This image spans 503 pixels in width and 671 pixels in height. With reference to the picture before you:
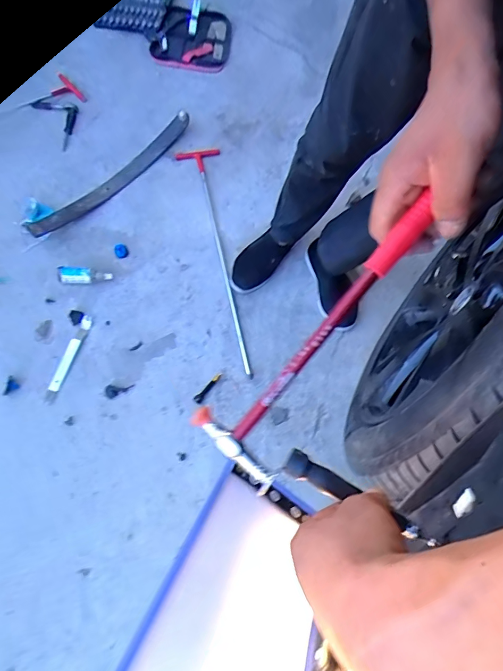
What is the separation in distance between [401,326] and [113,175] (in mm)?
948

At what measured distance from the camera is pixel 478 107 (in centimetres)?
26.5

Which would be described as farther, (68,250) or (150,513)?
(68,250)

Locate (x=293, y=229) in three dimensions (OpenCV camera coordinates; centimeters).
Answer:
(10.0, -25.1, 93.6)

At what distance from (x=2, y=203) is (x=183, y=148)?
1.849 feet

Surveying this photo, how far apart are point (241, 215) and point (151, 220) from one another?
0.258 metres

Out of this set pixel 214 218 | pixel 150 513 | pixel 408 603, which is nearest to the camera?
pixel 408 603

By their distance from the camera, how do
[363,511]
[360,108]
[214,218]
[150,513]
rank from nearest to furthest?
[363,511], [360,108], [150,513], [214,218]

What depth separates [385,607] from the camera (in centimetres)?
15.3

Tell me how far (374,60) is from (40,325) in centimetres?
89.2

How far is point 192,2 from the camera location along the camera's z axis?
5.877 feet

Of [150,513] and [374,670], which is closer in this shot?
[374,670]

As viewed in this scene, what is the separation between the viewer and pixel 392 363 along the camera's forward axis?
2.540 ft

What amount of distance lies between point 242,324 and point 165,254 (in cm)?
29.3

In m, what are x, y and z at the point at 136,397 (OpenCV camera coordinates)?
(-0.273, 0.148, 0.941)

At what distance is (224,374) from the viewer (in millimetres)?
965

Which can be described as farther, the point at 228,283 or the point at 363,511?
the point at 228,283

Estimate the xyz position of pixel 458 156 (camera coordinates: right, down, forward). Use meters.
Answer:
(0.141, -0.122, 0.270)

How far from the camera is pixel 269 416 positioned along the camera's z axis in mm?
933

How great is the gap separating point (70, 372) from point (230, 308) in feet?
1.375

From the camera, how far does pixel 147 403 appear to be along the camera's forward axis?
937 millimetres

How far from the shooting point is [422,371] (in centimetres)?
61.5

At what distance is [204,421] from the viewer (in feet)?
1.063
